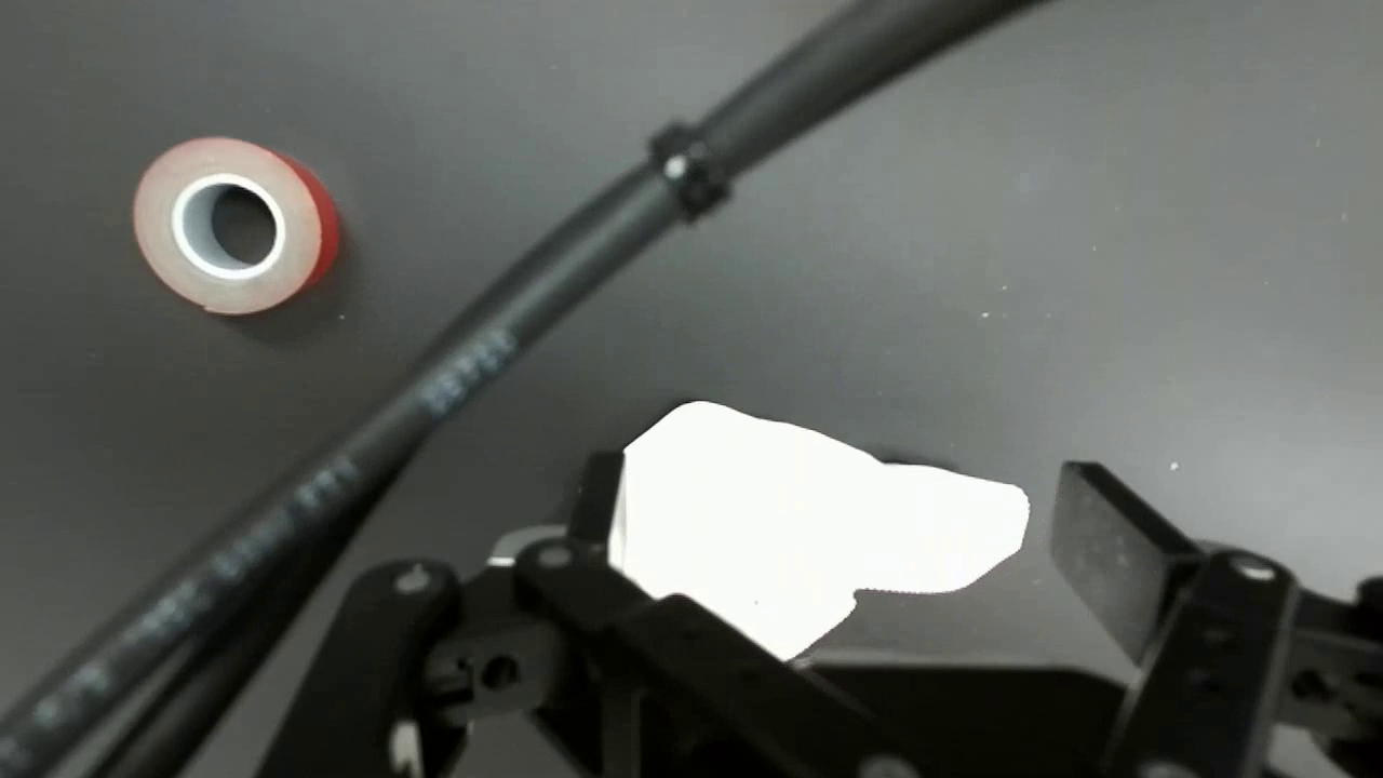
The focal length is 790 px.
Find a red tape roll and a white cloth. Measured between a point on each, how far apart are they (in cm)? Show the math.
Red tape roll: pixel (209, 165), depth ≈ 23.9 cm
White cloth: pixel (775, 522), depth ≈ 32.7 cm
Gap across the image ≈ 21.7 cm
Depth gap = 32.7 − 23.9 = 8.8 cm
Straight-line distance = √(gap across the image² + depth gap²) = √(21.7² + 8.8²) = 23.4 cm
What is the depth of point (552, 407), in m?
0.30
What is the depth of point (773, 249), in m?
0.30
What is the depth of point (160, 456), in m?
0.28
